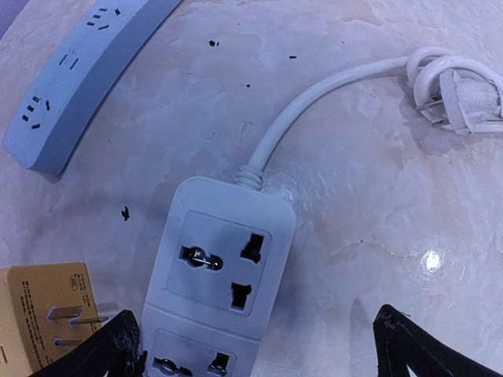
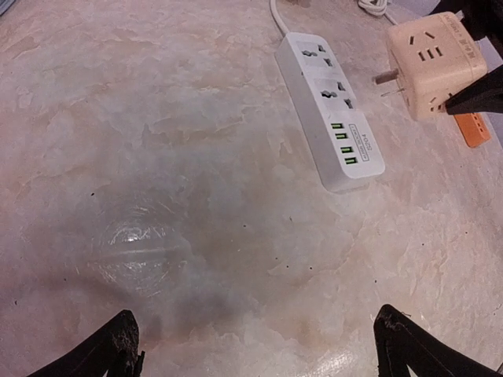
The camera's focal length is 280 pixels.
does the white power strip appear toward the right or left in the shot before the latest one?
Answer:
left
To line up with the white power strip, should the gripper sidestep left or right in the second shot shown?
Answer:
right
